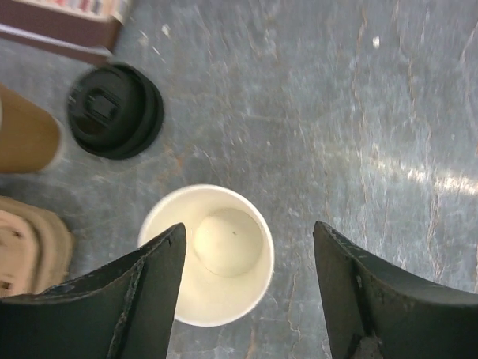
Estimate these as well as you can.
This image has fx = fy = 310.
- Can you tell how far the round black lid at (114, 111) is from the camera? Use metres. Digits only.
= 0.277
- L/R offset to the round black lid at (114, 111) from the tips? Use metres. Digits only. Count left as positive.
= +0.122
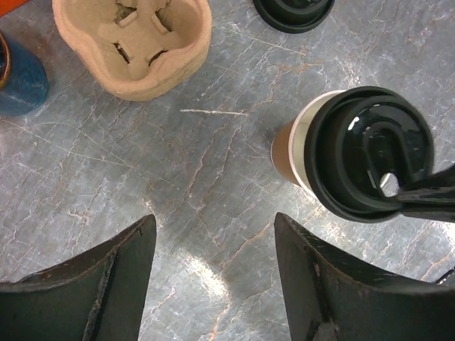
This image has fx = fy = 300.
- Can you tell how far the cardboard cup carrier at (134, 45) is from the camera? Use metres. Digits only.
= 0.260
- L/R offset to the cardboard cup carrier at (134, 45) from the tips? Use metres. Digits only. Use signs: + is left.
= +0.071
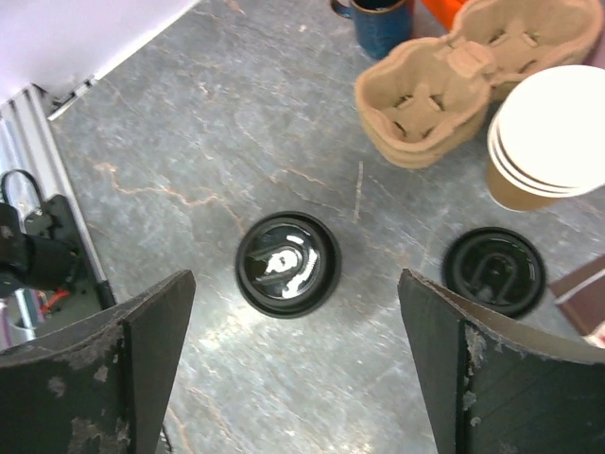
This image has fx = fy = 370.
- Can you tell how far the dark blue mug is from the camera? Use metres. Digits only.
= 0.358
- L/R offset to the loose black lid from the tips? Use metres. Digits only. Use signs: + is left.
= -0.175
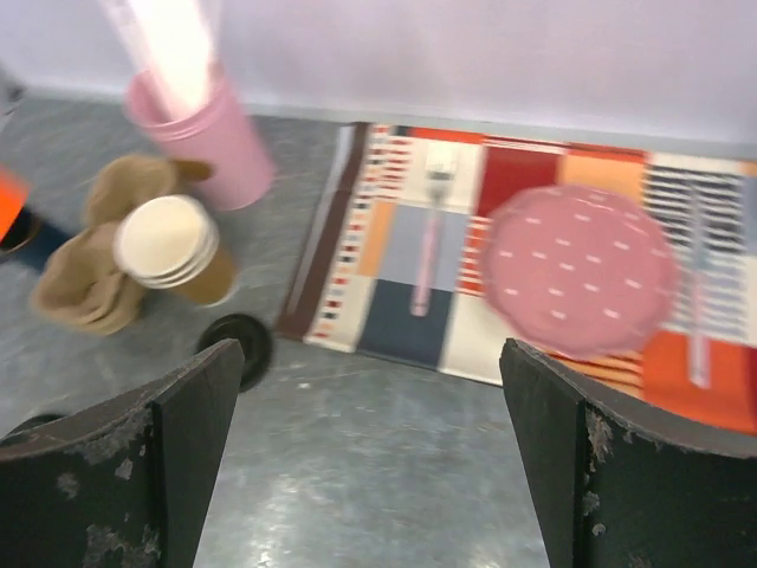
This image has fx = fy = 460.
- Can you tell how far the pink tumbler is from the camera? Use metres. Digits only.
= 0.478
- L/R offset to the pink tumbler from the tips? Use metres. Digits only. Count left as positive.
= +0.165
